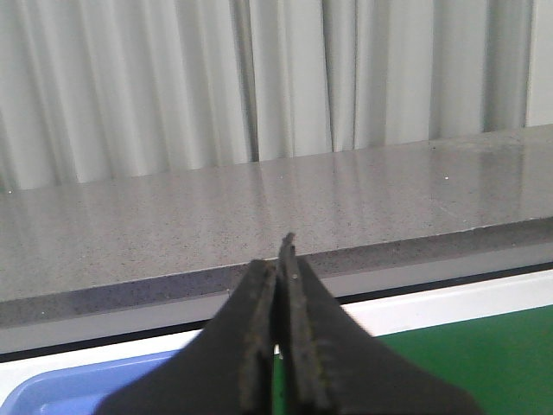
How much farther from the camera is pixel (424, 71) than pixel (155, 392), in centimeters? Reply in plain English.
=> by 114.4 centimetres
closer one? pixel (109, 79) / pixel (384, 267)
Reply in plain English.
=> It looks like pixel (384, 267) is nearer.
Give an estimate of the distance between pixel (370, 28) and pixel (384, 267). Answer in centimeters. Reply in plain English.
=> About 75.2 centimetres apart.
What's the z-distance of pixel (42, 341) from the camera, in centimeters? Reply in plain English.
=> Its depth is about 60.8 centimetres.
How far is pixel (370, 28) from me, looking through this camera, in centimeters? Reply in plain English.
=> Estimated at 114.9 centimetres.
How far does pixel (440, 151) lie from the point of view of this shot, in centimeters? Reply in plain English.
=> 113.0 centimetres or so.
